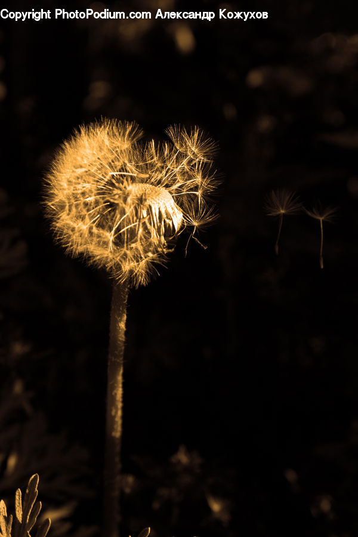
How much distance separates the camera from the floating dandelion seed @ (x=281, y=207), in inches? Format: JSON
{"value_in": 6.6}
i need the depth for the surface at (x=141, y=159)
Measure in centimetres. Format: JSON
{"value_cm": 15.5}
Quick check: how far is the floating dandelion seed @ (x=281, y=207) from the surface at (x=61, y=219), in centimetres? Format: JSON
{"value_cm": 5.4}
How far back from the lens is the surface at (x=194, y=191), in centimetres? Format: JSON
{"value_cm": 16.1}
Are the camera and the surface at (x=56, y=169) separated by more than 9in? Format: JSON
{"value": false}
